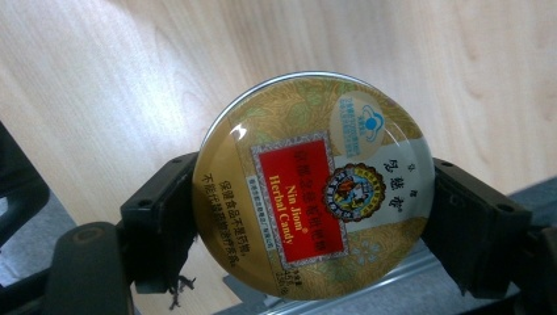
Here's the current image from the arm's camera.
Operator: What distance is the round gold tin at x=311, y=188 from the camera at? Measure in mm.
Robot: Depth: 79 millimetres.
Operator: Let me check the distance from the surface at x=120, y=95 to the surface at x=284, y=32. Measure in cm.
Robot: Estimated: 12.7 centimetres.
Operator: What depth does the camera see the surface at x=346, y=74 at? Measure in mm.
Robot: Depth: 224 millimetres.
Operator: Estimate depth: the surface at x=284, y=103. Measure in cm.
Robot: 7.3 centimetres or so.
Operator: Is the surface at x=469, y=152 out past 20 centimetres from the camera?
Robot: yes
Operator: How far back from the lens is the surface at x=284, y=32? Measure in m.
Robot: I'd say 0.208 metres.
